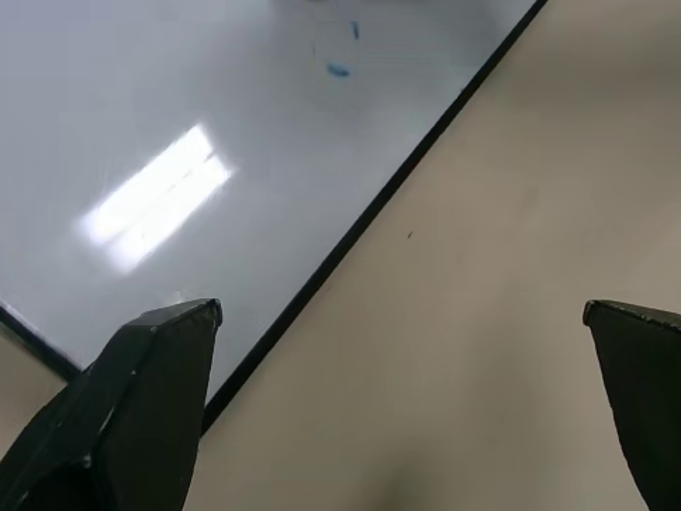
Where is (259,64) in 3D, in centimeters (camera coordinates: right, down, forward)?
(-2.7, -6.4, 18.8)

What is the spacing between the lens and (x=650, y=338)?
81mm

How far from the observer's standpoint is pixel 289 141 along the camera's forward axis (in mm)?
185

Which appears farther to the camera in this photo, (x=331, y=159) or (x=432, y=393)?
(x=331, y=159)

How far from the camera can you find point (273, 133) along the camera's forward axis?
18.4 centimetres

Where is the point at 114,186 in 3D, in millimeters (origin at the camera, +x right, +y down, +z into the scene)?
(-63, -19, 158)

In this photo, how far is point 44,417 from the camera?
0.064 m

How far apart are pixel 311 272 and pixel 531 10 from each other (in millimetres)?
177

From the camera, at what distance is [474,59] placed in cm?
23.4

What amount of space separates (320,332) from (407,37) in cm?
12.5

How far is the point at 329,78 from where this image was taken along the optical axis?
0.199 meters

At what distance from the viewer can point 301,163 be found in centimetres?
18.5

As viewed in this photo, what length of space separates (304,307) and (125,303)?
0.168 feet

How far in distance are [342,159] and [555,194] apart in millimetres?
81

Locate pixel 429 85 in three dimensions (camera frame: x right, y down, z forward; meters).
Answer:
(0.035, -0.067, 0.219)

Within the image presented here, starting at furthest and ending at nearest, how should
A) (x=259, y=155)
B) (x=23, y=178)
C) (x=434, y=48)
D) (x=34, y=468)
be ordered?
(x=434, y=48) → (x=259, y=155) → (x=23, y=178) → (x=34, y=468)

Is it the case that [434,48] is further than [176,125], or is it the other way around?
[434,48]

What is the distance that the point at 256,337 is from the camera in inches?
6.40

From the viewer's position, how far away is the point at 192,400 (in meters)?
0.090

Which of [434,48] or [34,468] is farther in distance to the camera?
[434,48]

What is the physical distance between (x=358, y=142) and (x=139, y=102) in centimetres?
7.2

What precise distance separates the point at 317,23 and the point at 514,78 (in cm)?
8.9

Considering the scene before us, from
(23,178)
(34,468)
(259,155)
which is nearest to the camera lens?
(34,468)
